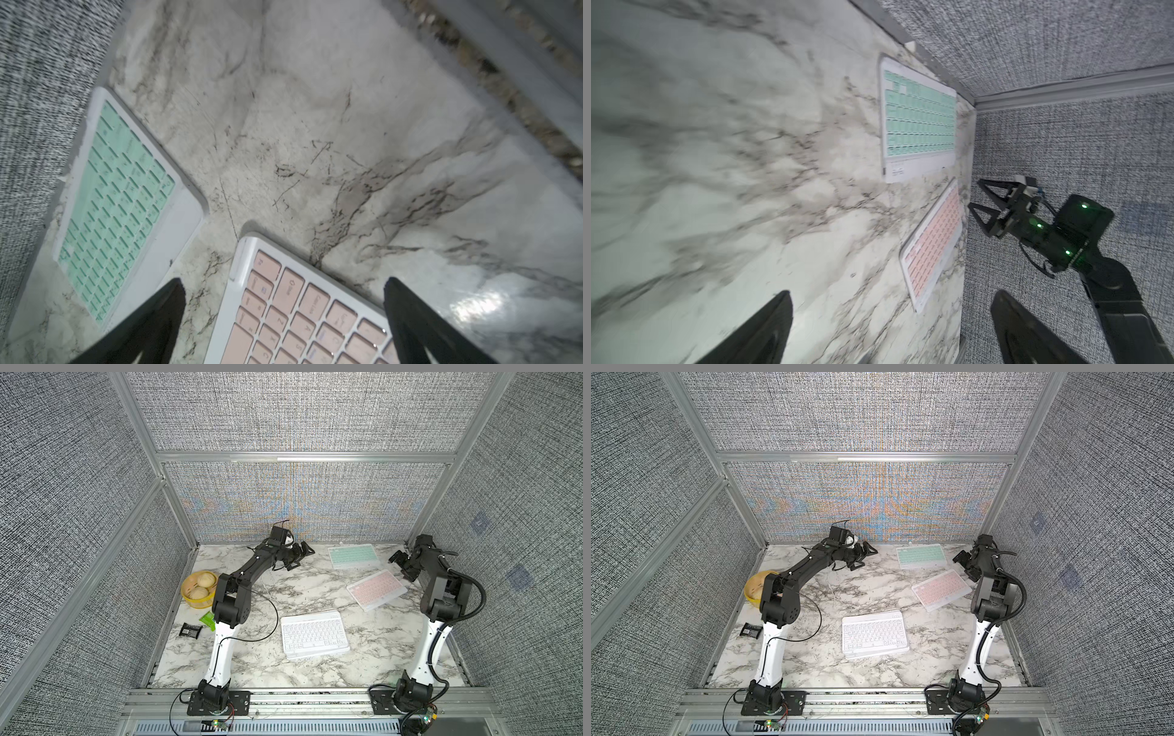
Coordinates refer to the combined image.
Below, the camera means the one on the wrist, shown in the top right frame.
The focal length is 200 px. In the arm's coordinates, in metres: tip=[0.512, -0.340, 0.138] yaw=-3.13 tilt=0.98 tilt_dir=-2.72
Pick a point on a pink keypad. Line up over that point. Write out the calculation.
Pink keypad: at (934, 242)
Spot straight below the gripper: (770, 239)
Error right in the picture ~ 0.310 m
Error up in the picture ~ -0.102 m
Picture right, in the arm's axes = (cos(yaw), sin(yaw)) = (cos(-3.13), sin(-3.13)) = (-1.000, -0.012)
Picture up, in the arm's axes = (-sin(yaw), cos(yaw)) = (0.012, -1.000)
Move = error right * picture right + error up * picture up = 0.310 * (-1.000, -0.012) + (-0.102) * (0.012, -1.000) = (-0.311, 0.098) m
Goal = tip + move = (0.512, -0.340) + (-0.311, 0.098) = (0.201, -0.242) m
Length of the move = sqrt((-0.311)**2 + 0.098**2) = 0.326 m
Lined up before the move (within 0.02 m)? 0.326 >= 0.02, so no
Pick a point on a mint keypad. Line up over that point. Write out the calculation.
Mint keypad: at (919, 126)
Spot straight below the gripper: (770, 239)
Error right in the picture ~ 0.227 m
Error up in the picture ~ 0.108 m
Picture right, in the arm's axes = (cos(yaw), sin(yaw)) = (cos(-3.13), sin(-3.13)) = (-1.000, -0.012)
Picture up, in the arm's axes = (-sin(yaw), cos(yaw)) = (0.012, -1.000)
Move = error right * picture right + error up * picture up = 0.227 * (-1.000, -0.012) + 0.108 * (0.012, -1.000) = (-0.226, -0.111) m
Goal = tip + move = (0.512, -0.340) + (-0.226, -0.111) = (0.286, -0.451) m
Length of the move = sqrt((-0.226)**2 + (-0.111)**2) = 0.252 m
Lined up before the move (within 0.02 m)? 0.252 >= 0.02, so no
